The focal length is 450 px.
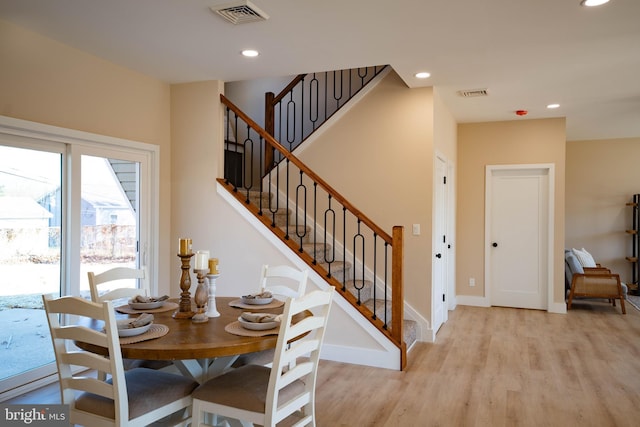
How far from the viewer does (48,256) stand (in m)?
3.61

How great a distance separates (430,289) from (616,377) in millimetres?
1707

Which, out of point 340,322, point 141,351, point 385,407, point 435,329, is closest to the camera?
point 141,351

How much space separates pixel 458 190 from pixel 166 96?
13.8 ft

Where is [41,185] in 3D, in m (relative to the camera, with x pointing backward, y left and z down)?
(-3.56, 2.20, -0.22)

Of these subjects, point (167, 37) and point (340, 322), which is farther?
point (340, 322)

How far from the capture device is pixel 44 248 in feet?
11.8

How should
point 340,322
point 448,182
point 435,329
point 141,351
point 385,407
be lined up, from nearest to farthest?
point 141,351, point 385,407, point 340,322, point 435,329, point 448,182

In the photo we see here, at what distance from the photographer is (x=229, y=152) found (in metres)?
6.22

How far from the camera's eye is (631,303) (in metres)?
6.80

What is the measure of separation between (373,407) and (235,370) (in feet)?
4.06

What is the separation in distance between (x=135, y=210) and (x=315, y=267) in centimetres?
188

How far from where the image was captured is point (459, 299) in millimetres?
6613

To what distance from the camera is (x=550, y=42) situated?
3432 mm

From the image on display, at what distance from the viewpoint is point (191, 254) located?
7.86 ft

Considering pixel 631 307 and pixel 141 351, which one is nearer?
pixel 141 351

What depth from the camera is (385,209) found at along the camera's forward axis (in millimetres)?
4816

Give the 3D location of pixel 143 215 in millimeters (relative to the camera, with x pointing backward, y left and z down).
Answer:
(-4492, 1755, 20)

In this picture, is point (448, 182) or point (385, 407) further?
point (448, 182)

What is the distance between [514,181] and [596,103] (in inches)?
56.7

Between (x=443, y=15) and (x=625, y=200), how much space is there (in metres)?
6.74

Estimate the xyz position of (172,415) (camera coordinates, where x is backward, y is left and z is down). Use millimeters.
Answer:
(-2311, 754, 1033)

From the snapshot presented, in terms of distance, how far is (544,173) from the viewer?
6246mm
